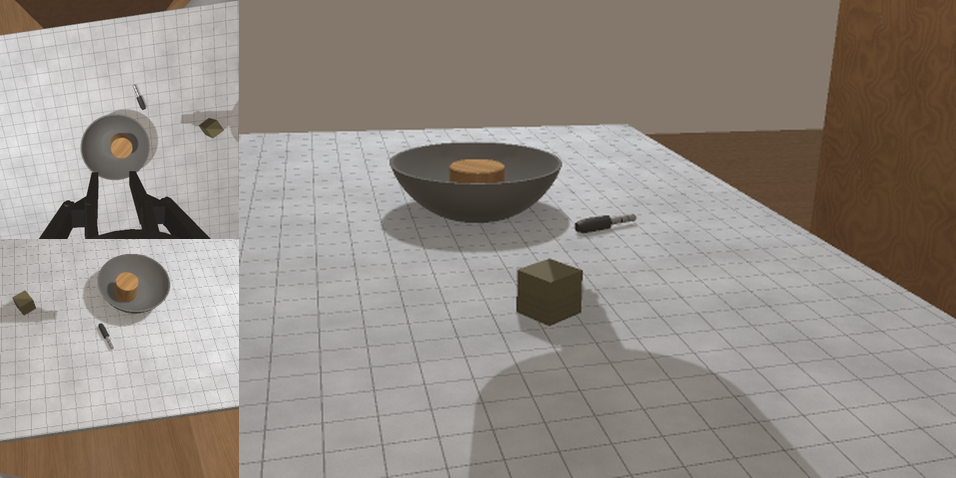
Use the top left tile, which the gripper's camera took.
How far is the plug near (139,98) located from the cylinder near (121,145)? In m, please.
=> The cylinder near (121,145) lies at a distance from the plug near (139,98) of about 0.118 meters.
Report the depth value at the cylinder near (121,145). In m, please.
=> From the viewpoint of this photo, the cylinder near (121,145) is 0.372 meters away.
Between the bowl near (101,146) and the cube near (211,127), what's the distance? In m, please.
=> The distance of the bowl near (101,146) from the cube near (211,127) is about 0.262 meters.
Find the real distance, not the image one, between point (223,124) and point (80,155). In m, please.
=> Between point (223,124) and point (80,155), the distance is 0.366 meters.
From this vantage point, how far off is the plug near (139,98)? In m, please.
=> The plug near (139,98) is at a depth of 0.392 meters.
the depth at the cube near (211,127)? In m, please.
=> In camera coordinates, the cube near (211,127) has a depth of 0.399 meters.
